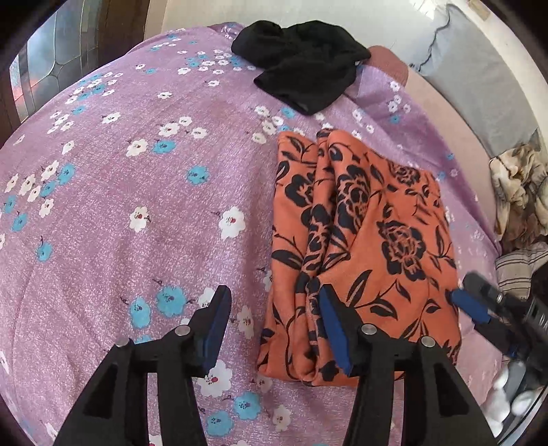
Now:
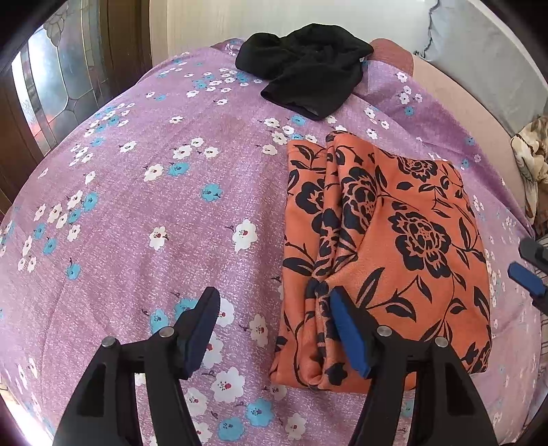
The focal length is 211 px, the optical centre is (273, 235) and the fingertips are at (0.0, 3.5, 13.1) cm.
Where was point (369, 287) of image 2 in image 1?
[358, 287]
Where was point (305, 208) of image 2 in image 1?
[294, 201]
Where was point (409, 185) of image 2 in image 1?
[396, 189]
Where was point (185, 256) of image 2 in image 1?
[168, 240]
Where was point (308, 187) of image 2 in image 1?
[297, 180]
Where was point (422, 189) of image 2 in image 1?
[407, 193]
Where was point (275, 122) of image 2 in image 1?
[266, 111]
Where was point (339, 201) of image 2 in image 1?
[330, 198]
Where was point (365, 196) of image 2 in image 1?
[360, 196]
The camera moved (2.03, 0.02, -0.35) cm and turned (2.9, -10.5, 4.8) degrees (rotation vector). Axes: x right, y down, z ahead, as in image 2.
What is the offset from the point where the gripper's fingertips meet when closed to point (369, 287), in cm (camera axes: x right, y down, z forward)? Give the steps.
In image 1: (358, 287)
Lens distortion: small
Without the rotation = (358, 287) rotated by (-2.9, 10.5, -4.8) degrees = (414, 295)
Shift in x = 414 - 369 = 45 px
Pixels from centre = 414 - 273 = 141 px
Depth = (focal length * move right - pixels from centre * move ahead) / shift = (211 * 2.03 - 141 * (-0.35)) / 45 = (428.33 - (-49.35)) / 45 = 477.68 / 45 = 10.6 cm
Right of the camera ~ 5.4 cm
Down from the camera ~ 2.9 cm
From the fingertips = (right, down, depth) - fingertips = (5.4, 2.9, 10.6) - (0.0, 3.5, 13.1) = (5.4, -0.6, -2.5) cm
Between the fingers? no
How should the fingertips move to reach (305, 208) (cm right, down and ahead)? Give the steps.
In image 1: (294, 201)
Lens distortion: small
Without the rotation = (294, 201) rotated by (-2.9, 10.5, -4.8) degrees = (331, 208)
Shift in x = 331 - 305 = 26 px
Pixels from centre = 331 - 273 = 58 px
Depth = (focal length * move right - pixels from centre * move ahead) / shift = (211 * 2.03 - 58 * (-0.35)) / 26 = (428.33 - (-20.3)) / 26 = 448.63 / 26 = 17.3 cm
Right of the camera = (x - centre x) * depth / focal length = (305 - 273) * 17.3 / 211 = 2.6 cm
Down from the camera = (y - centre y) * depth / focal length = (208 - 235) * 17.3 / 211 = -2.2 cm
From the fingertips = (right, down, depth) - fingertips = (2.6, -2.2, 17.3) - (0.0, 3.5, 13.1) = (2.6, -5.7, 4.2) cm
Between the fingers? no
